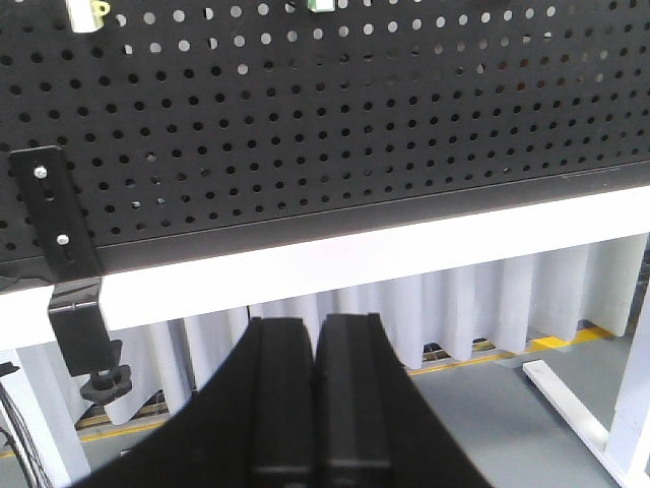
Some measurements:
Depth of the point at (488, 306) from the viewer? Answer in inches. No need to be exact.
55in
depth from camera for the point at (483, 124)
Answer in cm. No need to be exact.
35cm
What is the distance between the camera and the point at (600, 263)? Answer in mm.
1396mm
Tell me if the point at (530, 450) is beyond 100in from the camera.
Nope
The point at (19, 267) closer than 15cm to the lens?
Nope
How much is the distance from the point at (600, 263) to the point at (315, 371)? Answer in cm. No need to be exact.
153cm
